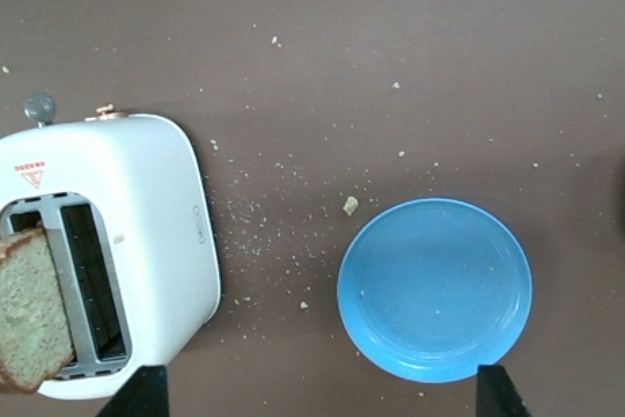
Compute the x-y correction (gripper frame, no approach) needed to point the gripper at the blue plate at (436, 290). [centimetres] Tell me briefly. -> Go 9.2 centimetres right and 9.0 centimetres down.
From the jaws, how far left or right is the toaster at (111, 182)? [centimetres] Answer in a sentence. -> For the fingers to line up with the toaster at (111, 182), the hand should shift 17.5 centimetres left.
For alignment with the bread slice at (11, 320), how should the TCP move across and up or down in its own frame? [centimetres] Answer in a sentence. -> It's 23.0 centimetres left and 5.3 centimetres down in the gripper's frame.
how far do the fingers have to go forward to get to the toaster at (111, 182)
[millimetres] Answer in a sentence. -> The axial distance from the jaws to the toaster at (111, 182) is 233 millimetres.
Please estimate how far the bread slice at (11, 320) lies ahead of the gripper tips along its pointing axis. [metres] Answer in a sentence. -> In the pointing direction, the distance still to close between the jaws and the bread slice at (11, 320) is 0.191 metres.
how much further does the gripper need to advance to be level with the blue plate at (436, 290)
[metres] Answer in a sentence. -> Depth-wise, along the approach, the blue plate at (436, 290) lies in front of the fingers by 0.382 metres.
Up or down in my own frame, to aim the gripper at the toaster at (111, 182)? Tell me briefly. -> Go up.
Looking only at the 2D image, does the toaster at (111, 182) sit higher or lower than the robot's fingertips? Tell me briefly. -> The toaster at (111, 182) is higher in the 2D image.
